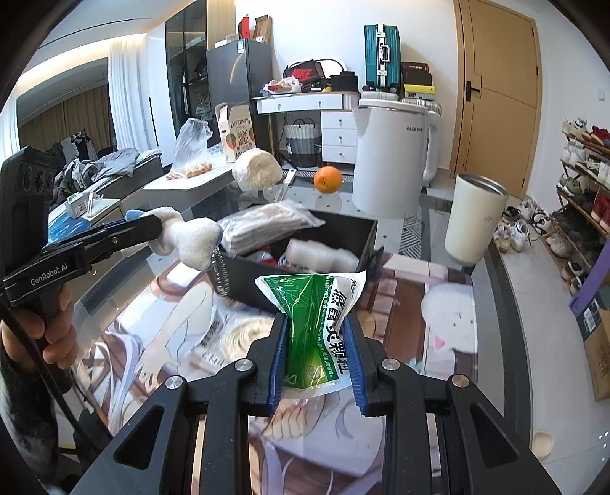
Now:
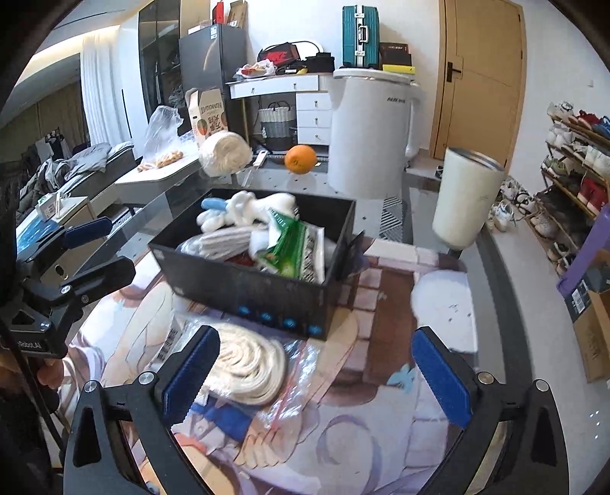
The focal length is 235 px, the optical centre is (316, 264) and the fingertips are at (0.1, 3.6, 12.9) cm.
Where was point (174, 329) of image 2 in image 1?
[216, 321]
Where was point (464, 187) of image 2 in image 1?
[471, 209]
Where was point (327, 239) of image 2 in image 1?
[351, 254]
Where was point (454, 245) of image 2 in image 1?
[462, 261]
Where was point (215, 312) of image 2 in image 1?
[253, 309]
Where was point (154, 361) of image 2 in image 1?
[197, 347]
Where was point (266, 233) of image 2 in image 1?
[299, 244]
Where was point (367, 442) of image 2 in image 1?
[379, 420]
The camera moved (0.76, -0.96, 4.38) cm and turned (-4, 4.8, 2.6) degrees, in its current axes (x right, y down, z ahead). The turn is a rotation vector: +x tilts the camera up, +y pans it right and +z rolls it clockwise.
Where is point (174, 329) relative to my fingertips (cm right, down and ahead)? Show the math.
Same point in image 1: (216, 321)
Lens distortion: too large to triangulate
Estimated depth: about 18.3 cm
Right of the camera: about -13.2 cm
Down from the camera: about 6.1 cm
From the fingertips = (right, down, depth) - fingertips = (-13.2, 6.1, 18.3) - (0.1, 3.6, 12.9) = (-13.3, 2.5, 5.4) cm
Would the fingertips close on that exact spot? no
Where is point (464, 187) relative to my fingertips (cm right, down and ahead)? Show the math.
Same point in image 1: (471, 209)
Lens distortion: too large to triangulate
Estimated depth: about 22.5 cm
Right of the camera: about 17.5 cm
Down from the camera: about -9.0 cm
From the fingertips = (right, down, depth) - fingertips = (17.5, -9.0, 22.5) - (0.1, 3.6, 12.9) = (17.4, -12.6, 9.6) cm
Would the fingertips close on that exact spot? no
